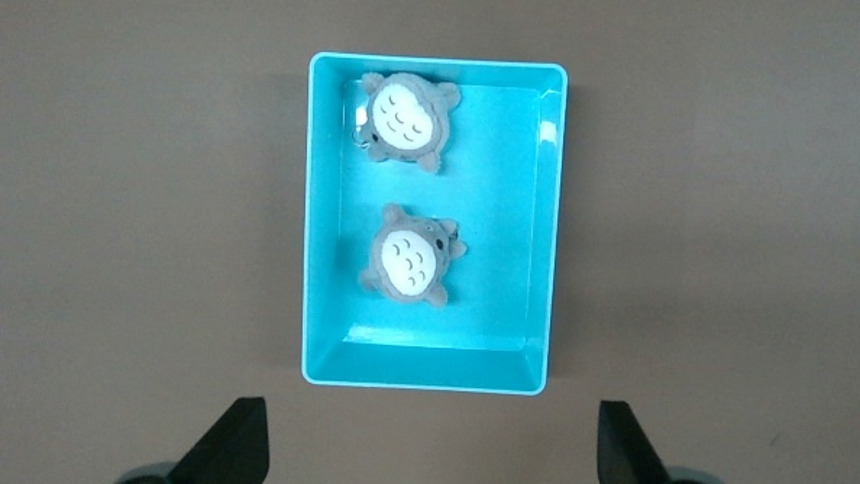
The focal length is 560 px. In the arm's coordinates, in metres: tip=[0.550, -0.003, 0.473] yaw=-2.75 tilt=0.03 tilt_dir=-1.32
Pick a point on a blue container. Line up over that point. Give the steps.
Blue container: pixel (550, 229)
Going straight down, the gripper lands at: (458, 250)
Gap right in the image ≈ 0.093 m
Gap up in the image ≈ 0.026 m
Image right, in the arm's axes = (cos(yaw), sin(yaw)) = (cos(-2.75), sin(-2.75)) = (-0.924, -0.382)
Image up, in the arm's axes = (-sin(yaw), cos(yaw)) = (0.382, -0.924)
Move = gap right × image right + gap up × image up = 0.093 × (-0.924, -0.382) + 0.026 × (0.382, -0.924) = (-0.076, -0.060) m
Goal = tip + move = (0.550, -0.003) + (-0.076, -0.060) = (0.474, -0.063) m
Length of the move = √((-0.076)² + (-0.060)²) = 0.097 m
Already lined up (within 0.02 m)? 0.097 ≥ 0.02, so no
